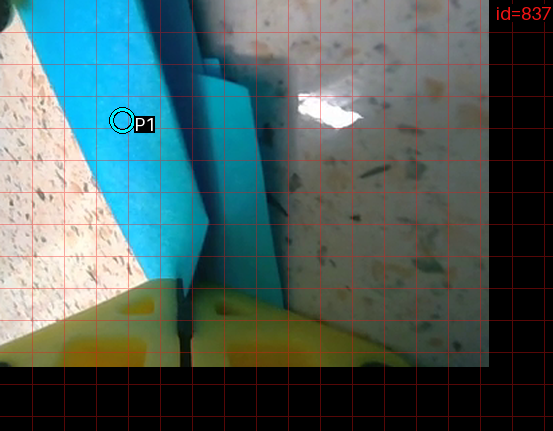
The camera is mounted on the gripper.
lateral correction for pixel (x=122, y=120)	left
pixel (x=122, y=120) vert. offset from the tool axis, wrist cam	up 3.4 centimeters
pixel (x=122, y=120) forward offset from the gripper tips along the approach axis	0.7 centimeters
